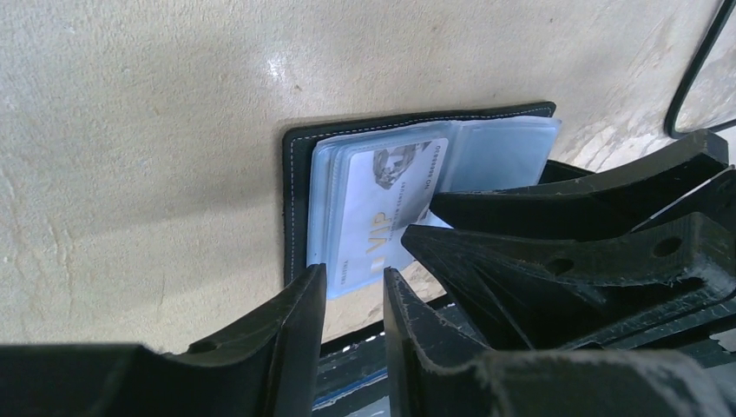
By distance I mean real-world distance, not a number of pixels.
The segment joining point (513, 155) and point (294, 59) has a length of 12.8 centimetres.
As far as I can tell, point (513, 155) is 20.2 centimetres from the camera.
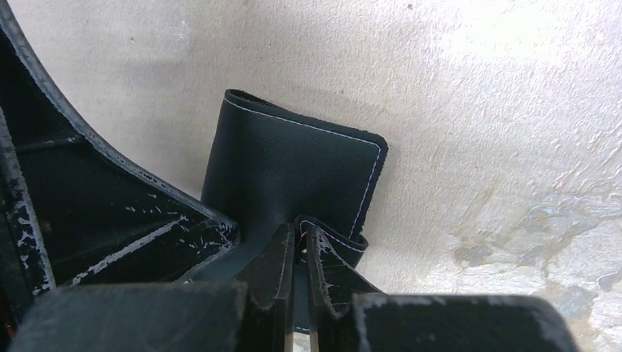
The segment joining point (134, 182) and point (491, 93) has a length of 13.8 centimetres.
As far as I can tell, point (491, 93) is 14.0 centimetres from the camera.
